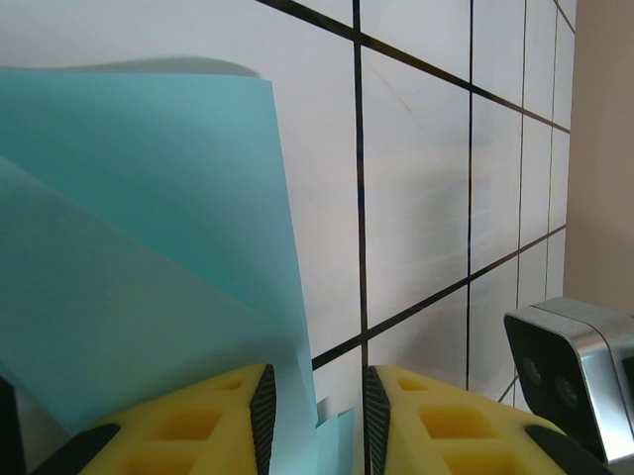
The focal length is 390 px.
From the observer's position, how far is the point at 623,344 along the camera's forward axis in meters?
0.109

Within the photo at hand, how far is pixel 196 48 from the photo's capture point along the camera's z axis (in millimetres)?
83

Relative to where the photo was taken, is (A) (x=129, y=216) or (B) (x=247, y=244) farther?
(B) (x=247, y=244)

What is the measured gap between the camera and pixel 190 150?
84mm

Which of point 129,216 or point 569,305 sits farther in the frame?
point 569,305

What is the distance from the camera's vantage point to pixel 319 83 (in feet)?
0.372

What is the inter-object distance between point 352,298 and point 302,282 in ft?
0.085

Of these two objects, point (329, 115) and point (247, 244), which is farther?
point (329, 115)

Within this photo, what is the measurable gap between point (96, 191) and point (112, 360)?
0.105 feet

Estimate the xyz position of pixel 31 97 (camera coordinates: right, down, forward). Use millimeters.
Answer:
(-45, -23, 62)

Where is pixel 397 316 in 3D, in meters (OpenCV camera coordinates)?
(0.033, 0.030, 0.156)

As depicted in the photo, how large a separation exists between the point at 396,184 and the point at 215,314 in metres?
0.089

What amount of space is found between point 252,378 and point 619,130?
515mm

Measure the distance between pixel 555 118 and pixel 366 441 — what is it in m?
0.354

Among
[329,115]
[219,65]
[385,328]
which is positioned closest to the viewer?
[219,65]

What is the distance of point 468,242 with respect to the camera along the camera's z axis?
0.210 meters

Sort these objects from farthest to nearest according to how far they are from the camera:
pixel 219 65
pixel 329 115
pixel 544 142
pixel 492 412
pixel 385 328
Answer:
1. pixel 544 142
2. pixel 385 328
3. pixel 329 115
4. pixel 219 65
5. pixel 492 412

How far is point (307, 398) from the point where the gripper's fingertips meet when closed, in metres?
0.028

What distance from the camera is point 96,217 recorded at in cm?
7.0

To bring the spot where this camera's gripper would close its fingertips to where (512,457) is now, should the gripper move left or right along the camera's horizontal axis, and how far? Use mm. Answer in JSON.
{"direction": "right", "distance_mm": 27}

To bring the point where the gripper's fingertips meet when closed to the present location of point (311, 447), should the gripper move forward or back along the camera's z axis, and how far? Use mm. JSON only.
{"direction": "forward", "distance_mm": 26}

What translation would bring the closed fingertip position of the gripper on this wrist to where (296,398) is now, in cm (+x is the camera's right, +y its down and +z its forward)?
(-0.7, 1.2, 2.0)

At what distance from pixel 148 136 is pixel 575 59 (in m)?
0.508

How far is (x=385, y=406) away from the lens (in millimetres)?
71

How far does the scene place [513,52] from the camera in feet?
0.830

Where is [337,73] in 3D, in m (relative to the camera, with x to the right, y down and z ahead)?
(0.007, -0.051, 0.119)

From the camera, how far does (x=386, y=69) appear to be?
14.0cm
